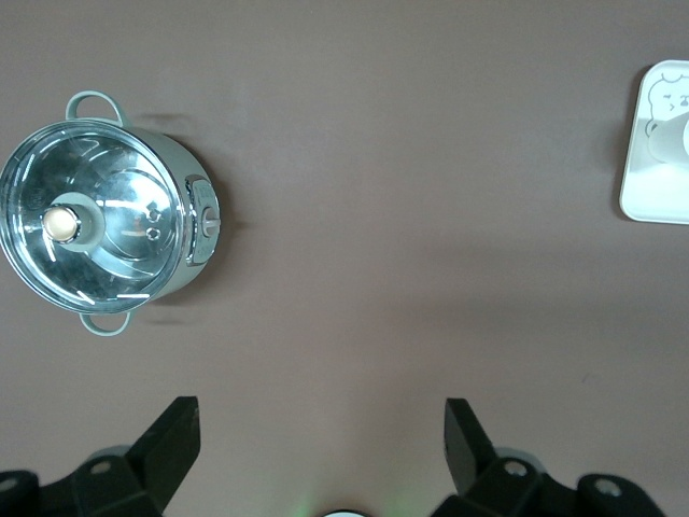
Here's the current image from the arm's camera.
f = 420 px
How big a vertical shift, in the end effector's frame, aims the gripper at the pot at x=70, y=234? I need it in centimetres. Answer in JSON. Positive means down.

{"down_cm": -6.8}

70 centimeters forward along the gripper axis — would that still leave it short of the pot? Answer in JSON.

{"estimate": false}

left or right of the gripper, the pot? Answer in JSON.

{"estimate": "left"}

